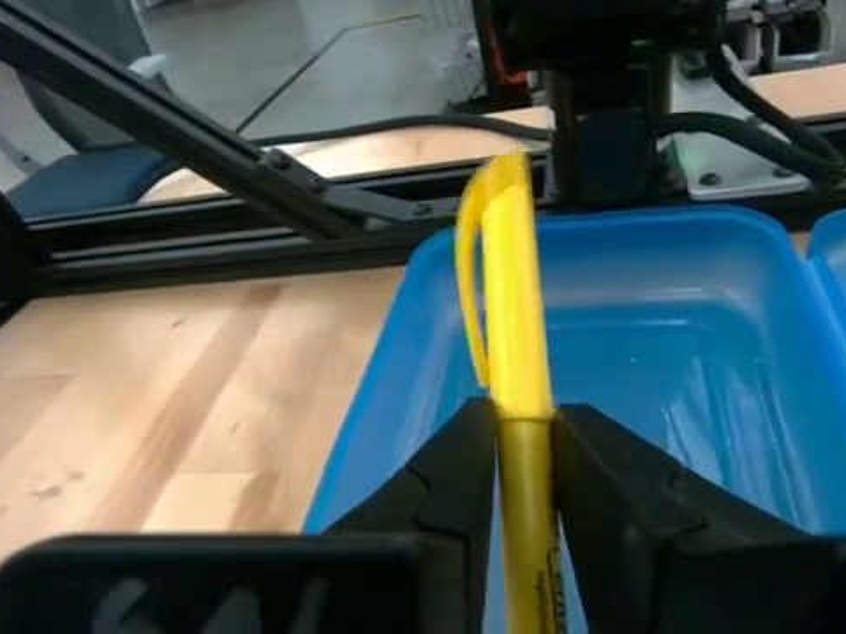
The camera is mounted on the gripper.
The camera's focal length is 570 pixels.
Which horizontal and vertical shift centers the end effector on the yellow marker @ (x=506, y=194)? Needs 0.2 cm left and 3.9 cm up to point at the yellow marker @ (x=506, y=194).
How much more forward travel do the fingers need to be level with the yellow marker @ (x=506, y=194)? 2.0 cm along the approach axis.
